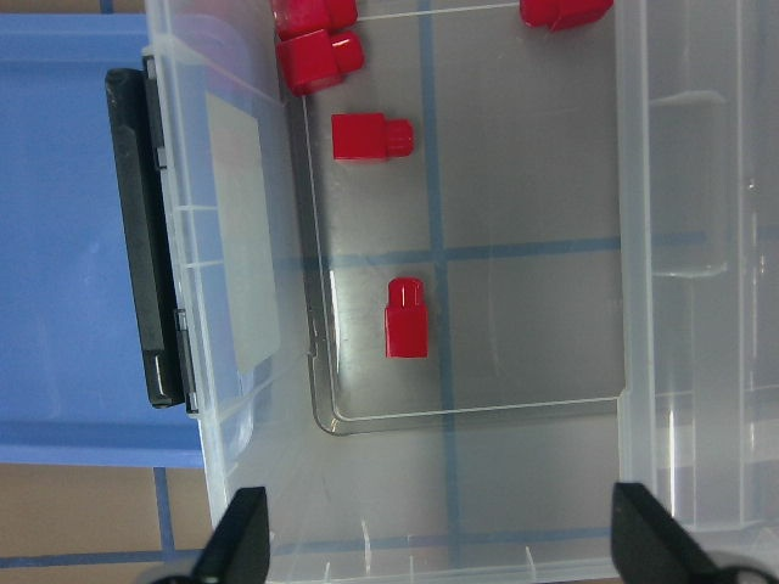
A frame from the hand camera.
Question: my fingertips and the blue tray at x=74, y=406, less than 0.8 meters apart? True or false?
Answer: True.

Question: my fingertips and the red block at x=404, y=315, less than 0.14 meters apart? True or false?
Answer: False.

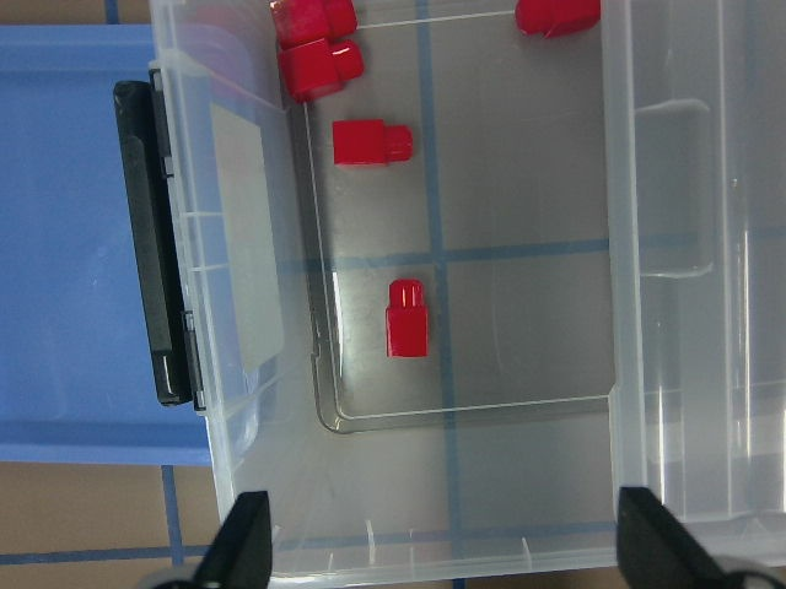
Question: my fingertips and the red block at x=408, y=313, less than 0.1 meters apart? True or false?
Answer: False.

Question: my fingertips and the blue tray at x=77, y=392, less than 0.27 meters apart? True or false?
Answer: False.

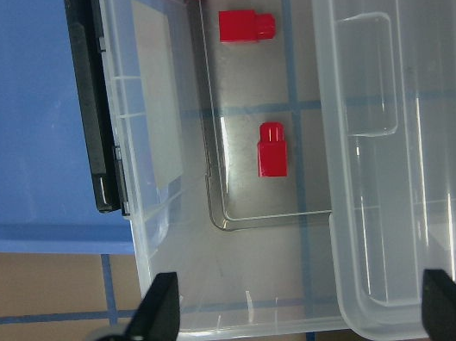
Question: my fingertips and the red block at x=271, y=147, less than 0.6 meters apart? True or false?
Answer: True.

Question: my fingertips and the blue tray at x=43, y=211, less than 0.93 meters apart? True or false?
Answer: True.

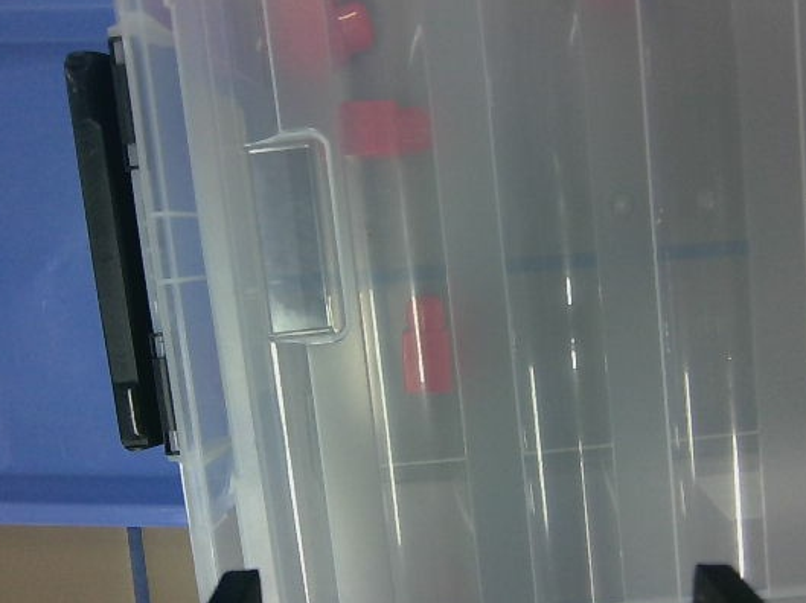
Question: my fingertips and the blue tray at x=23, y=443, less than 1 meter apart? True or false?
Answer: True.

